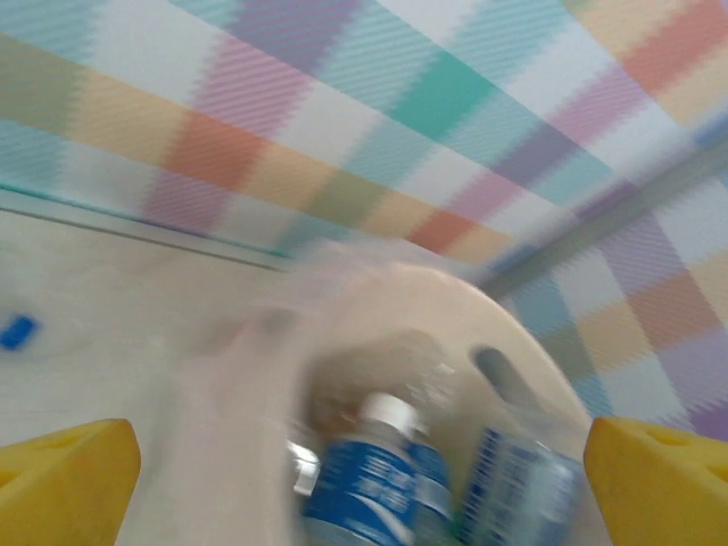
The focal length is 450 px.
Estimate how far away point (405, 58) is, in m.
0.42
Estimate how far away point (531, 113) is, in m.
0.51
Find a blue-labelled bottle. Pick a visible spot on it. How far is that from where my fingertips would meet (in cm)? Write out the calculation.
Where the fingertips would meet: pixel (361, 443), depth ≈ 9.3 cm
Blue-labelled bottle: pixel (370, 479), depth ≈ 23.9 cm
Ahead = object depth - fingertip depth = 23.9 - 9.3 = 14.6 cm
Right of the fingertips ≈ 0.6 cm
Down from the fingertips ≈ 7.5 cm
Total distance = √(ahead² + right² + down²) = √(14.6² + 0.6² + 7.5²) = 16.4 cm
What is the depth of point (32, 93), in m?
0.39
